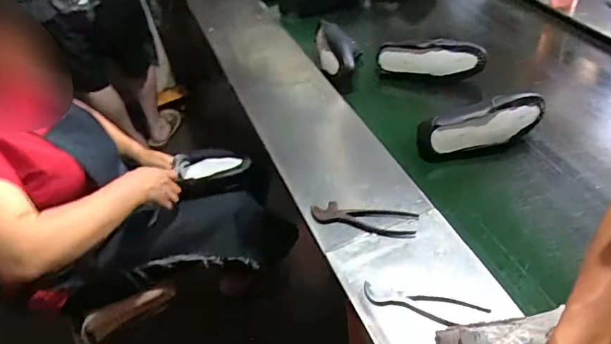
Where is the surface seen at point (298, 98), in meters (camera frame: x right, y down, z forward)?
(-0.010, -0.186, 1.225)

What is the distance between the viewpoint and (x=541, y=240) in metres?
0.78

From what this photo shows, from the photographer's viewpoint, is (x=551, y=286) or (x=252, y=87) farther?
(x=252, y=87)

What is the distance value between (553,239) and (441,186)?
0.25 meters

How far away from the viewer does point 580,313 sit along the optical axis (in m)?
0.34

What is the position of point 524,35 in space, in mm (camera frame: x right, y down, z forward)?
(645, -398, 1301)

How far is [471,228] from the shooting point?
32.75 inches

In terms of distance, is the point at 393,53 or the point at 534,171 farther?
the point at 393,53

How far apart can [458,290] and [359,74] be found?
69.8 cm

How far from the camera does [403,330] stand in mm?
643

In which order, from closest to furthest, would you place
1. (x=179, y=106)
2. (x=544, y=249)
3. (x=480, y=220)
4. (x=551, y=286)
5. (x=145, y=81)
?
(x=551, y=286)
(x=544, y=249)
(x=480, y=220)
(x=145, y=81)
(x=179, y=106)

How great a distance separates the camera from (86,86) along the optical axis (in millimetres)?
1984

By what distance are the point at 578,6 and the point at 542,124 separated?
0.57 meters

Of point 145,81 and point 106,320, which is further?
point 145,81

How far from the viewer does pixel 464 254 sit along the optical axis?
72.0 cm

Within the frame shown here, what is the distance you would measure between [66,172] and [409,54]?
0.82 meters

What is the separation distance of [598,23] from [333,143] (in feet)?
3.11

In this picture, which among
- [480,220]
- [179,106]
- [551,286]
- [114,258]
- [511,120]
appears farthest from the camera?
[179,106]

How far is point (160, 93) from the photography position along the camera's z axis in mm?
2405

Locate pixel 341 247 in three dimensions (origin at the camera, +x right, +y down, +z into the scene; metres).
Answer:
(0.065, 0.132, 0.773)

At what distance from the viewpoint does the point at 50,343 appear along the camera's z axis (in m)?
1.23

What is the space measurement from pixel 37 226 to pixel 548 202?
0.91 metres

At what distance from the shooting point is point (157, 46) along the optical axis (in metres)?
2.29
